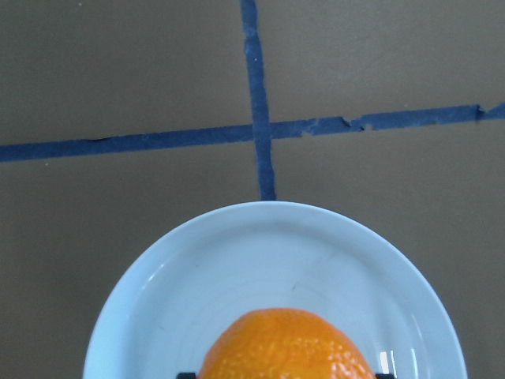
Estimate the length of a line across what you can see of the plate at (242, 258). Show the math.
Real span ≈ 16.1 cm
Edge pixels: (114, 290), (432, 290)
Apparent span = 432 - 114 = 318 px
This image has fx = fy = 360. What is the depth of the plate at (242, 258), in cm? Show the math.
Depth = focal length · real span / apparent span = 360 · 16.1 / 318 = 18.2 cm
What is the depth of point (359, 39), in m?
0.216
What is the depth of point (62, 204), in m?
0.209
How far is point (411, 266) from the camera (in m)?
0.185
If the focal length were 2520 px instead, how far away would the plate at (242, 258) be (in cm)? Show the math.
Depth = focal length · real span / apparent span = 2520 · 16.1 / 318 = 127.6 cm
